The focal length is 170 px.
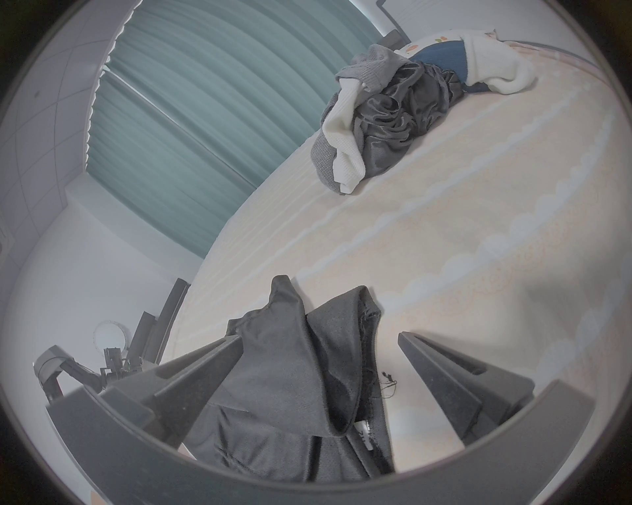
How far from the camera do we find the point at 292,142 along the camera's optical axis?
4.271 feet

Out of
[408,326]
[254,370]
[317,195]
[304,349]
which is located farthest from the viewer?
[317,195]

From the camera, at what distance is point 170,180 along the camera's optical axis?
148.5 centimetres

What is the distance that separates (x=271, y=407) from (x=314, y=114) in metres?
1.604

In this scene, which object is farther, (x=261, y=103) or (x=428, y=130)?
(x=261, y=103)

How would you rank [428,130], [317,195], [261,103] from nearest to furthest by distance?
[428,130]
[317,195]
[261,103]

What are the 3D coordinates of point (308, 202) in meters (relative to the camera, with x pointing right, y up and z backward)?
(-0.014, 0.097, -0.322)

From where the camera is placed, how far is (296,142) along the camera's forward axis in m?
1.298

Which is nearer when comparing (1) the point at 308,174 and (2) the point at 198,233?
(1) the point at 308,174

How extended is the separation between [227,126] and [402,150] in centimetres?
162.4

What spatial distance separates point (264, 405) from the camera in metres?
0.117

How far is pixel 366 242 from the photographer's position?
0.165m

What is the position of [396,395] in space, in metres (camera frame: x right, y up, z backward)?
(0.048, -0.085, -0.077)

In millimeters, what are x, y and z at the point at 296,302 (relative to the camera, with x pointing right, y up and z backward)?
(-20, -50, -169)

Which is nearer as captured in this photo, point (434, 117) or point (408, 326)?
point (408, 326)

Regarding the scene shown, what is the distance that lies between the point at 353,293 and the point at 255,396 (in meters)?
0.139

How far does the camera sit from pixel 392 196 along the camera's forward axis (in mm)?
172

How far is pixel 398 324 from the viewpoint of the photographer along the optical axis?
0.336 feet

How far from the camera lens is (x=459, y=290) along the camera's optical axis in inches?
3.37

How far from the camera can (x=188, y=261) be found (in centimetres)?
222.9

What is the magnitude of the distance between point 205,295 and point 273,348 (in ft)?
1.781

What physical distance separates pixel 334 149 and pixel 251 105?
4.717 ft

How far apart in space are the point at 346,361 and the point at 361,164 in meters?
0.218
